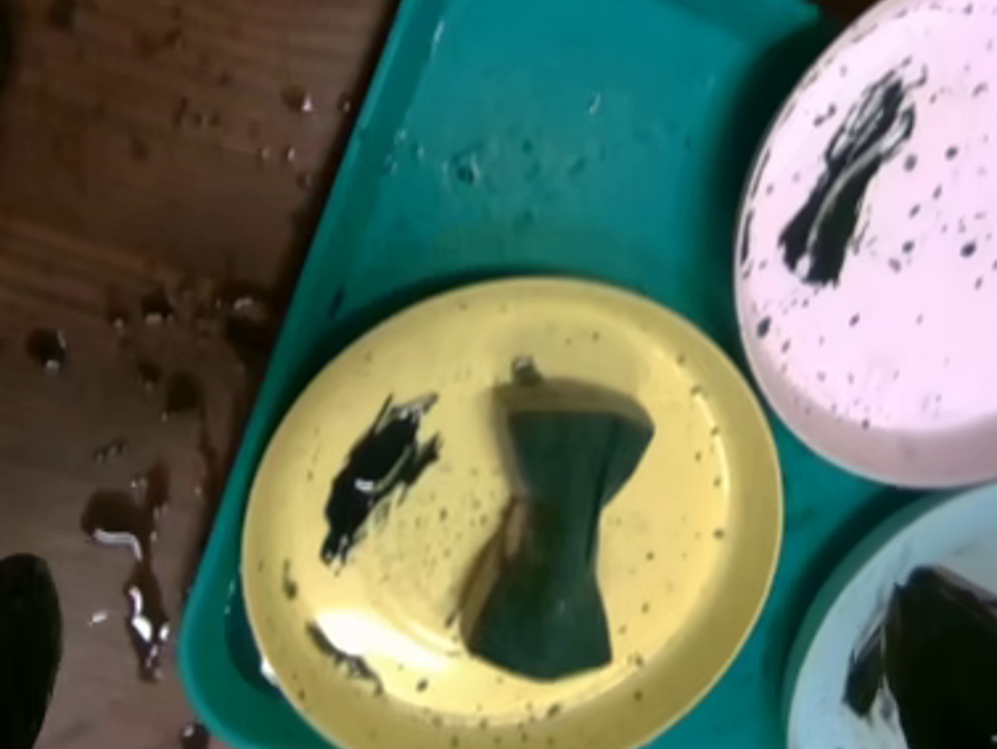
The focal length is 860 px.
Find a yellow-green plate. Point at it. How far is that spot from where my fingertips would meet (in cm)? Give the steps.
Where the fingertips would meet: pixel (467, 603), depth: about 9.5 cm
Yellow-green plate: pixel (416, 707), depth: about 31.6 cm
Ahead = object depth - fingertip depth = 31.6 - 9.5 = 22.1 cm
Right of the fingertips: about -2.1 cm
Down from the fingertips: about 11.7 cm
Straight-line distance = sqrt(ahead^2 + right^2 + down^2) = sqrt(22.1^2 + (-2.1)^2 + 11.7^2) = 25.1 cm
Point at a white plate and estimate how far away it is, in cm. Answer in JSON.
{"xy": [945, 353], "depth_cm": 31.8}
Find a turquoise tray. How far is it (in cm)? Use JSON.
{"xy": [593, 59], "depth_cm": 28.1}
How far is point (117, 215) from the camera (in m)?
0.27
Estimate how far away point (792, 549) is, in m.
0.33
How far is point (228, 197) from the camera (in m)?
0.27
